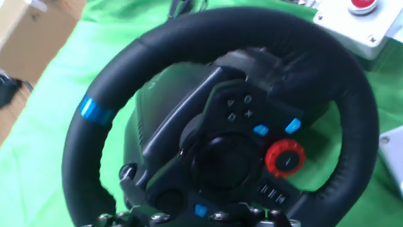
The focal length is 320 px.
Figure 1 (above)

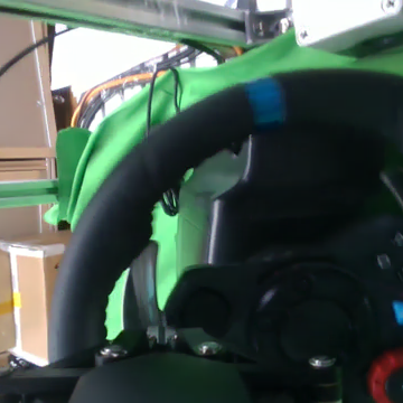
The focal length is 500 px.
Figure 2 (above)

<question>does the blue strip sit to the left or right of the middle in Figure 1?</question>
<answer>left</answer>
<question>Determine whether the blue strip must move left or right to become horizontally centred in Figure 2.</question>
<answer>left</answer>
